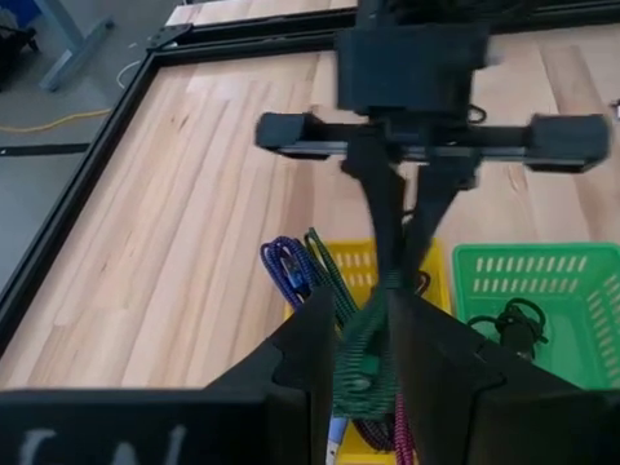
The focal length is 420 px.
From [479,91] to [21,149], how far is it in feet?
7.752

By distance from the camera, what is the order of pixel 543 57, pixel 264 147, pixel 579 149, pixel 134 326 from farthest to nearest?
pixel 543 57, pixel 134 326, pixel 264 147, pixel 579 149

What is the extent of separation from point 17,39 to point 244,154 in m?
2.997

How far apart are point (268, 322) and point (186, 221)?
156 mm

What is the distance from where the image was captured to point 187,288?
0.395 m

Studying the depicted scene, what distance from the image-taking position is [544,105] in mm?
442

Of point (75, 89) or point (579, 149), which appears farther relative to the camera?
point (75, 89)

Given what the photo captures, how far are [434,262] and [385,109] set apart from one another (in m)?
0.134

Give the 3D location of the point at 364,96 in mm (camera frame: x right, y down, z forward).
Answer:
(26, -64, 195)

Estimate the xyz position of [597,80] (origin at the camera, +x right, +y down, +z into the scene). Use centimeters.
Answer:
(31.8, -16.8, 44.7)

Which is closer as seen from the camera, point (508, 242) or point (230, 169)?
point (508, 242)

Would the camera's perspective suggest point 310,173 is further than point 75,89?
No

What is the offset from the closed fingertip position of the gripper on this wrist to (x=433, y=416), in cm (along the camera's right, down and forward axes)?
(0.8, 1.3, -3.4)

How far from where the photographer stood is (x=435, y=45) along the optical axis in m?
0.173

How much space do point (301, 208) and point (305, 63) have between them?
254 mm

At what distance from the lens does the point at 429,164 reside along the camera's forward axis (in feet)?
0.693

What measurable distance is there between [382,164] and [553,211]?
0.760ft

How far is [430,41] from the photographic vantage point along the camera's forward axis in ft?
0.569

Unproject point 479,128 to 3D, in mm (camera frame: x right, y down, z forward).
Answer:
(87, -53, 211)

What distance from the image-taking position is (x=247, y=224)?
0.426 m

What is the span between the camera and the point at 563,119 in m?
0.181

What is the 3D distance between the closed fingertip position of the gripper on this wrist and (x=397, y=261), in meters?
0.125

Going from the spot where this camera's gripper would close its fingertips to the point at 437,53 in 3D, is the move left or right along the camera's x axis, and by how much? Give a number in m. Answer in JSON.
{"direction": "right", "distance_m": 0.039}

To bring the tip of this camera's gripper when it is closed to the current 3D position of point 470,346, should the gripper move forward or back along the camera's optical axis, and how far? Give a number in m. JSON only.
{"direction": "back", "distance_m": 0.038}

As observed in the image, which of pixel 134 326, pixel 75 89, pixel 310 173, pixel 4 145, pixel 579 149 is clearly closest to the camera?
pixel 579 149

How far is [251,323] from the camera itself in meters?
0.361

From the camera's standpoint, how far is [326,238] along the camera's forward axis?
1.301 feet
